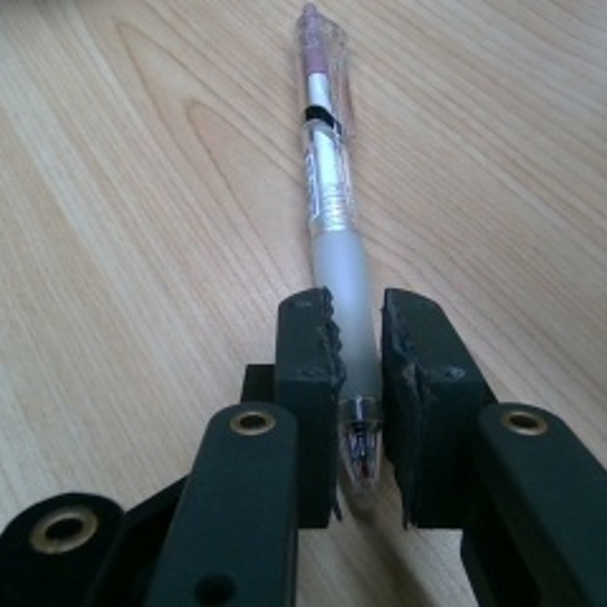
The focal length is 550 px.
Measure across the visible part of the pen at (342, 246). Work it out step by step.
Actual size ≈ 1.2 cm
Opposite edges: (311, 250), (362, 245)
Apparent size = sqrt((362 - 311)^2 + (250 - 245)^2) = 51 px
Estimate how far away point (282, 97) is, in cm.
16.1
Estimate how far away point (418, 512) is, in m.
0.08
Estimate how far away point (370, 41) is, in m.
0.17
